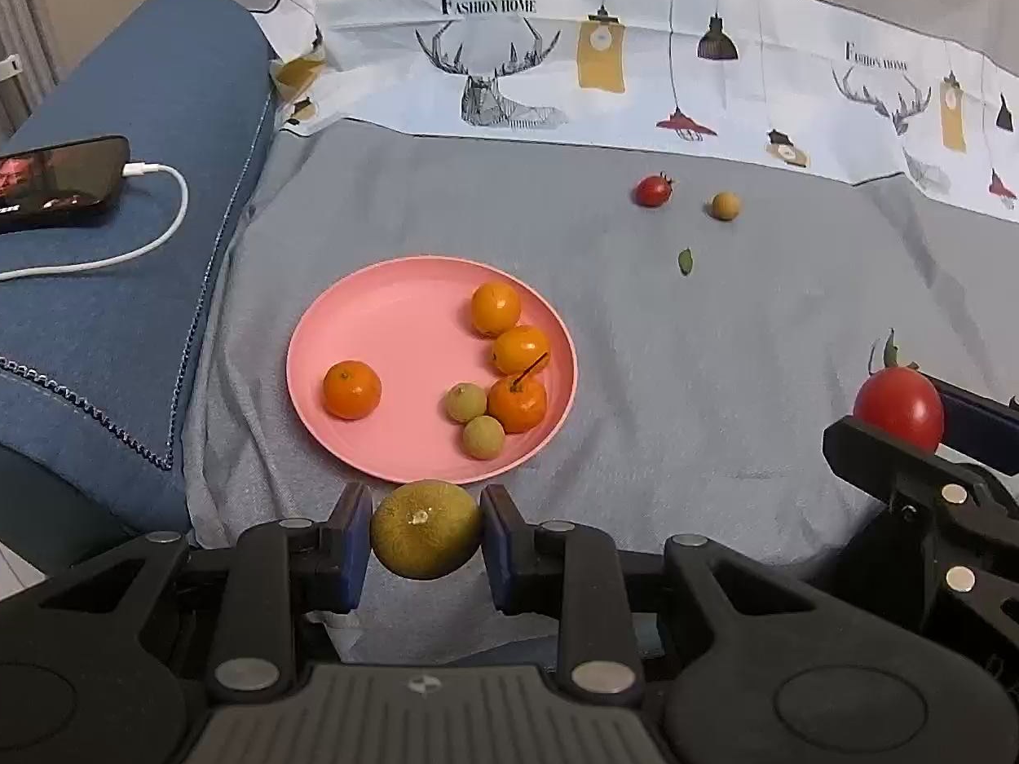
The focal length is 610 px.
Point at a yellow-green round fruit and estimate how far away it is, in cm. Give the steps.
Position in the image: (425, 528)
Endpoints: (425, 480), (425, 579)
Apparent size = 579 - 480 = 99 px
Actual size ≈ 2.3 cm
Depth = focal length · actual size / apparent size = 610 · 2.3 / 99 = 14.2 cm
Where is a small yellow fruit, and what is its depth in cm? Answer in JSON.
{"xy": [723, 205], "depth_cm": 54.2}
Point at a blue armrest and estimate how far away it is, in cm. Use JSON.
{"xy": [39, 396], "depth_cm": 25.2}
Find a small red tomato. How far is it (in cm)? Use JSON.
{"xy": [900, 399], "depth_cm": 13.2}
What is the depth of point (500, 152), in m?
0.618
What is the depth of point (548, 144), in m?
0.629
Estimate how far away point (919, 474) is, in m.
0.114
